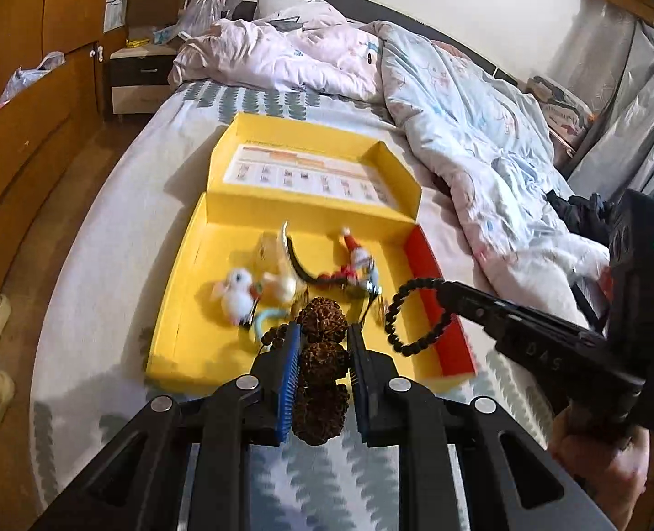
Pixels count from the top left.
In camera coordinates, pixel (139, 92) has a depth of 100 cm.
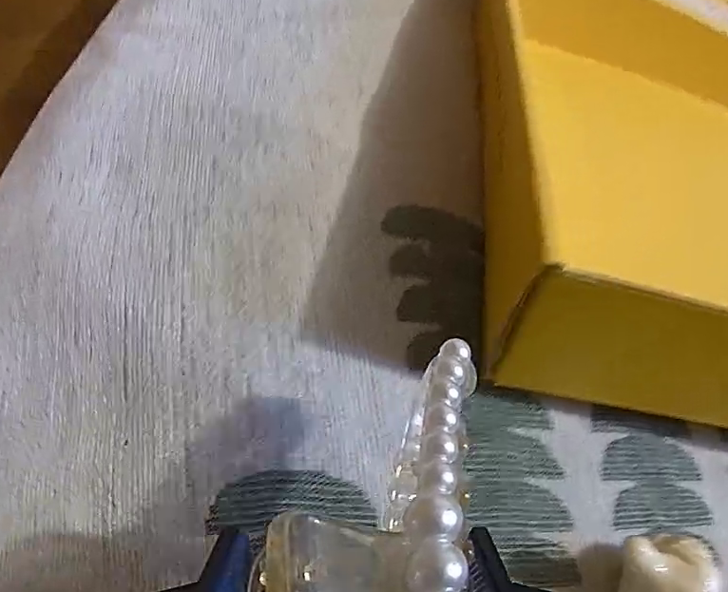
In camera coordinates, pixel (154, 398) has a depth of 16 cm.
